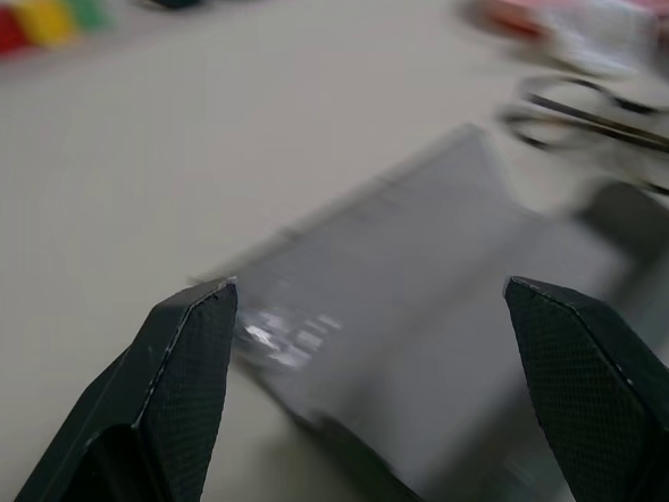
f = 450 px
Taking depth into account, what's the distance between the spot at pixel column 421, row 365 and the spot at pixel column 559, row 149 (cm)? 17.5 centimetres
Is the camera closer to the spot at pixel column 14, row 17 than to the spot at pixel column 357, row 460? No
The spot at pixel column 421, row 365 and the spot at pixel column 538, row 399: which is further from the camera? The spot at pixel column 421, row 365
For this image, determine the depth of the spot at pixel column 268, row 492. Give it in cm. 11.8 centimetres
depth from camera for the spot at pixel column 618, row 429
Give it in cm. 6.3 centimetres
What distance is the spot at pixel column 559, row 149 from the camera at (cm)? 25.1 centimetres
